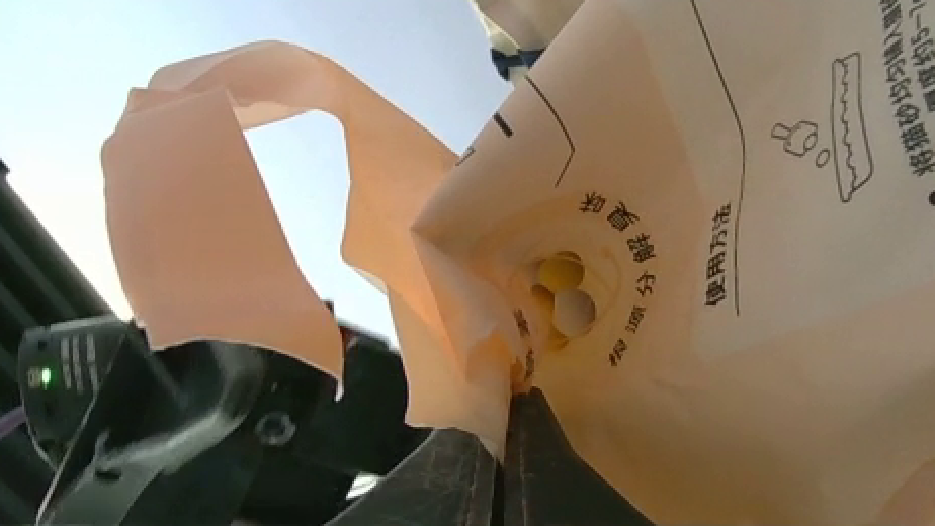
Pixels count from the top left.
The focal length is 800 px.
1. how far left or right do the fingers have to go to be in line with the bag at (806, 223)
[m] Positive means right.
+0.044
